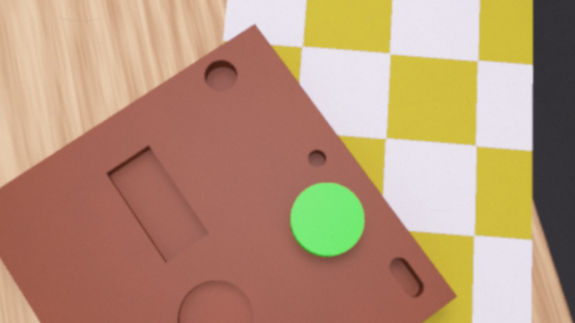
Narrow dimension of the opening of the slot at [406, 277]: 1.1 cm
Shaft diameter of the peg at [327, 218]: 4.0 cm
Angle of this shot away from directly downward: 13°
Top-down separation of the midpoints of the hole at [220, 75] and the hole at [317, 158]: 7.6 cm
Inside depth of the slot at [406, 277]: 1.3 cm
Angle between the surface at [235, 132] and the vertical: 90°
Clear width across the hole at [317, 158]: 1.1 cm
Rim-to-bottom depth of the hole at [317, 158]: 1.0 cm
